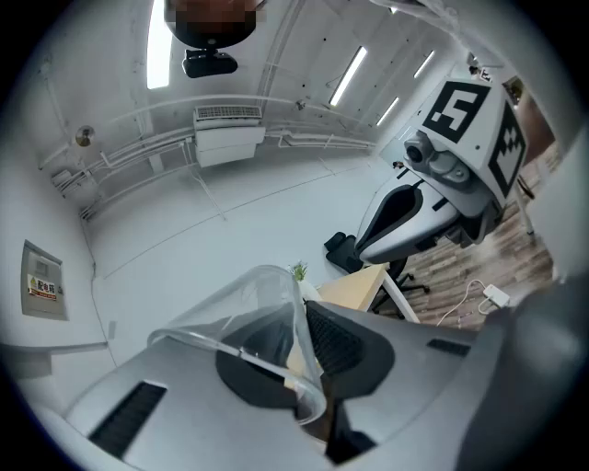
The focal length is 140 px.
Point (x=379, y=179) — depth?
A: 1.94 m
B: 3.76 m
B
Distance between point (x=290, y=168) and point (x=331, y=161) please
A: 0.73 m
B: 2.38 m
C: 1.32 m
C
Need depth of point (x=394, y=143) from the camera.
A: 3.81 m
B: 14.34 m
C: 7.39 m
A
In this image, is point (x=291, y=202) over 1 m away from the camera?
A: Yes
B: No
A
